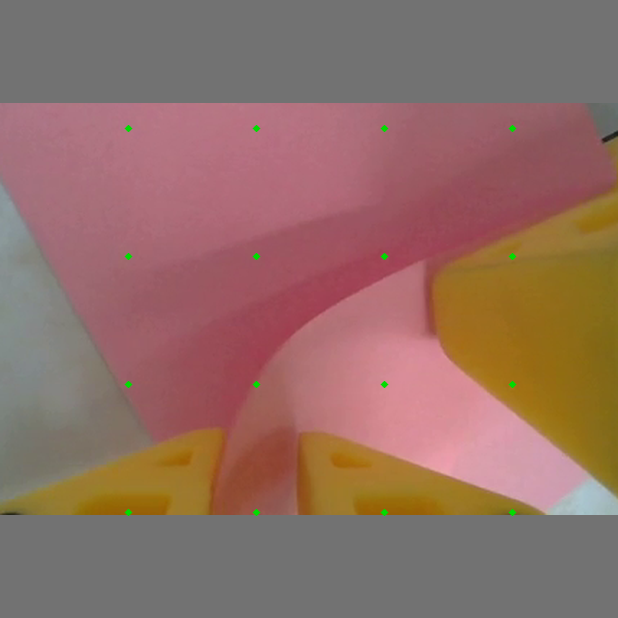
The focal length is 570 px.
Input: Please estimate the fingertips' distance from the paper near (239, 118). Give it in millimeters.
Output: 62
